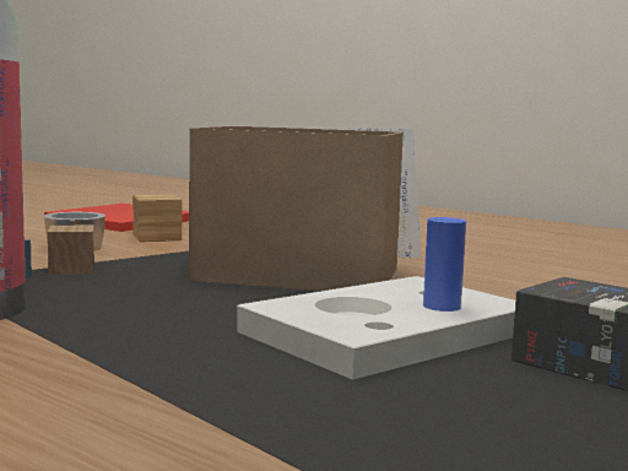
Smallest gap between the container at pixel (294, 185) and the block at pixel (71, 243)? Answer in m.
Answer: 0.063 metres
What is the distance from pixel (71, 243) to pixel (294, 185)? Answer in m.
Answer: 0.152 metres
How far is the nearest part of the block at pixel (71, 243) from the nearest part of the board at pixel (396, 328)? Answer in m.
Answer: 0.164 metres
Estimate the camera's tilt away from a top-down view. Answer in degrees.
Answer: 81 degrees
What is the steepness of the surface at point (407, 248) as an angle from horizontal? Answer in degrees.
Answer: 76 degrees
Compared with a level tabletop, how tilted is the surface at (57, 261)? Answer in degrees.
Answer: 90 degrees
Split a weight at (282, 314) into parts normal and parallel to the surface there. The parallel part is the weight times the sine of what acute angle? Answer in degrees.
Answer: 2 degrees
